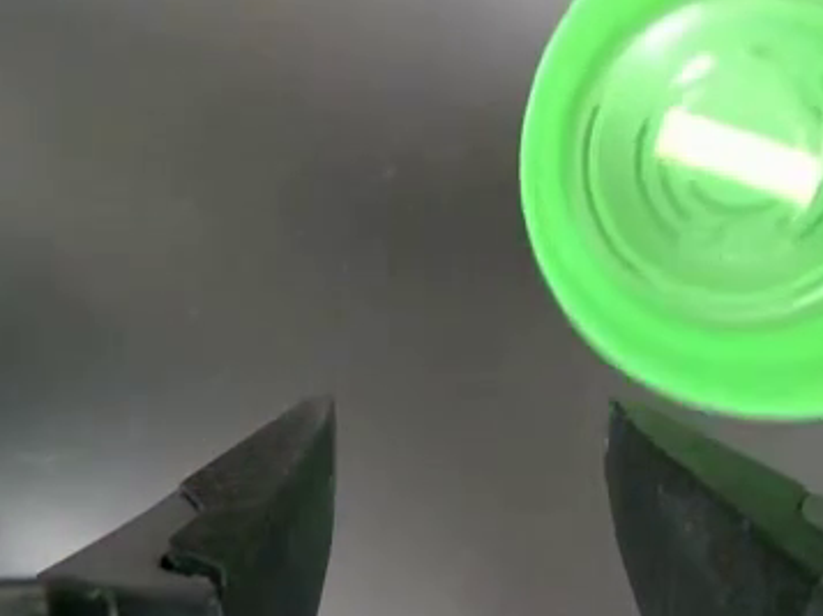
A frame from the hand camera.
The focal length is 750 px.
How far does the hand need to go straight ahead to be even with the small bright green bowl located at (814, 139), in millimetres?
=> About 117 mm.
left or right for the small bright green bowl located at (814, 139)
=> Right.
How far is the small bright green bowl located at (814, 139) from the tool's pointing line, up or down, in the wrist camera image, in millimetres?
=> 25 mm up.
